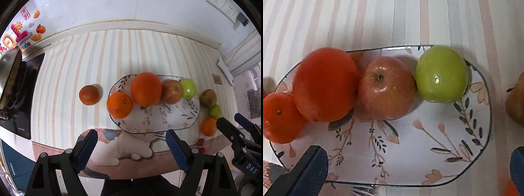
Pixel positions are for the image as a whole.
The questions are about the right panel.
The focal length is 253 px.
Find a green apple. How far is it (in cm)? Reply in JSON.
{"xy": [441, 74], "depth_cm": 24.2}
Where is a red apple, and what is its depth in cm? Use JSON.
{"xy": [386, 87], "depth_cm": 23.7}
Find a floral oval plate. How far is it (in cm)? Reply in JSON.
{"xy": [420, 154], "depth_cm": 26.5}
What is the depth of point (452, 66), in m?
0.244
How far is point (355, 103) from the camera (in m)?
0.272
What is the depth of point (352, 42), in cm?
34.3
